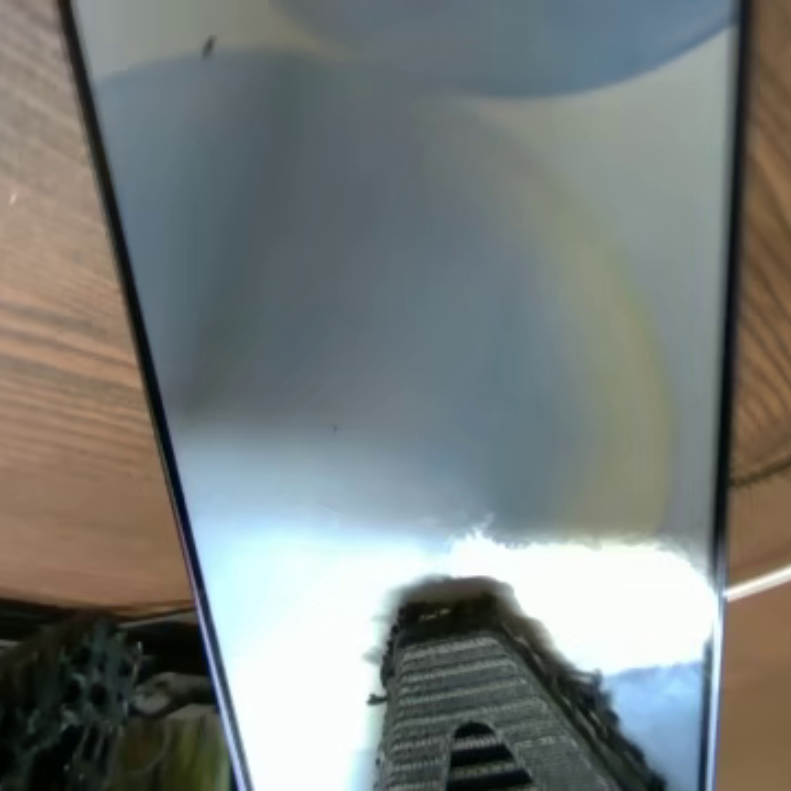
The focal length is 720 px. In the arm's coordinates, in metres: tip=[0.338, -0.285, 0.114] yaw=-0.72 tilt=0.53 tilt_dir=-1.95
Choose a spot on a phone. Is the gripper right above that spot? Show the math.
Phone: at (422, 183)
Where the gripper would land: (473, 649)
Gap right in the picture ≈ 0.002 m
Gap up in the picture ≈ 0.047 m
Picture right, in the arm's axes = (cos(yaw), sin(yaw)) = (cos(-0.72), sin(-0.72)) = (0.752, -0.659)
Picture up, in the arm's axes = (-sin(yaw), cos(yaw)) = (0.659, 0.752)
Move = gap right * picture right + gap up * picture up = 0.002 * (0.752, -0.659) + 0.047 * (0.659, 0.752) = (0.032, 0.034) m
Goal = tip + move = (0.338, -0.285) + (0.032, 0.034) = (0.370, -0.251) m
Distance to move = sqrt(0.032^2 + 0.034^2) = 0.047 m
Lined up (within 0.02 m)? 0.047 >= 0.02, so no
